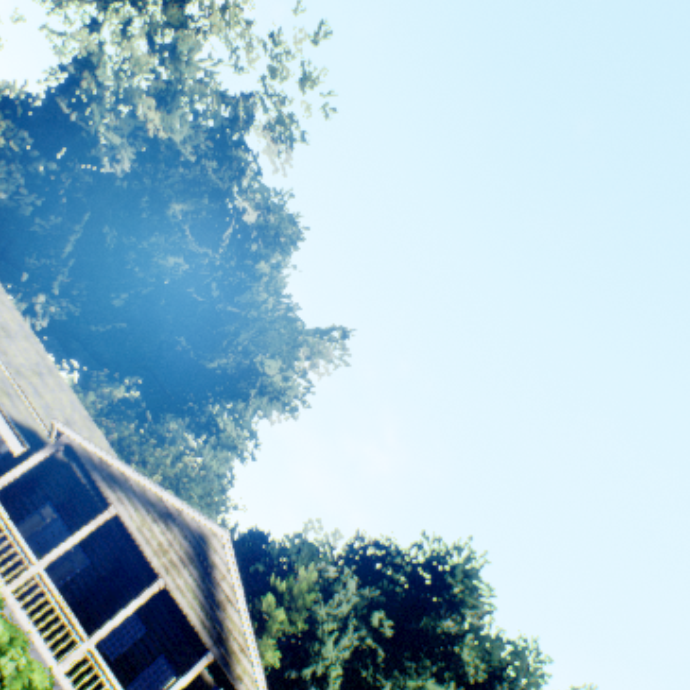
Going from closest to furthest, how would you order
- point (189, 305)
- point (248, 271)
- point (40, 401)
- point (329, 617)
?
point (40, 401) → point (329, 617) → point (248, 271) → point (189, 305)

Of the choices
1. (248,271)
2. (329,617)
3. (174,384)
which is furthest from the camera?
(174,384)

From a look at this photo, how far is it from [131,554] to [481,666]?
121ft

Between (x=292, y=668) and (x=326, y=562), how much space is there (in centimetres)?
1072

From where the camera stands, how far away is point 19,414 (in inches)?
713

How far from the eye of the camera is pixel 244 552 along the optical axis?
54.8 m

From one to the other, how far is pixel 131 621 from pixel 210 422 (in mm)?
21337

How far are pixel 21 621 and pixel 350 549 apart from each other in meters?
42.2

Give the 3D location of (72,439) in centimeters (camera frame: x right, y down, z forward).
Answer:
(-813, 279, 1703)

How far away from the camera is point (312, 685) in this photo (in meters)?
44.6

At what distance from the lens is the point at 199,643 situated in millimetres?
19043

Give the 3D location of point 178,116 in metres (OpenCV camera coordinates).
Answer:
(-13.86, -18.92, 47.19)

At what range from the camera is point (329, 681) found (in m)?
44.5

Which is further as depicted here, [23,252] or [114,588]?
[23,252]

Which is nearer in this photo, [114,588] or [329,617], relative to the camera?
[114,588]

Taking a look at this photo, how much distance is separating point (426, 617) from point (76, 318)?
37.9 meters

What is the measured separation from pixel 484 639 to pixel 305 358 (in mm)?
26546

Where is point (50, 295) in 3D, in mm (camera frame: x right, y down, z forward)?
(-24588, -4096, 46701)

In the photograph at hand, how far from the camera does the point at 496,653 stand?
56596mm

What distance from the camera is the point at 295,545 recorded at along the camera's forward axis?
49.7 m

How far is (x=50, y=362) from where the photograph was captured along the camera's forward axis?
25.9 metres

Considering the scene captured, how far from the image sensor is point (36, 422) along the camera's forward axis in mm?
20234

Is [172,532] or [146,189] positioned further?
[146,189]
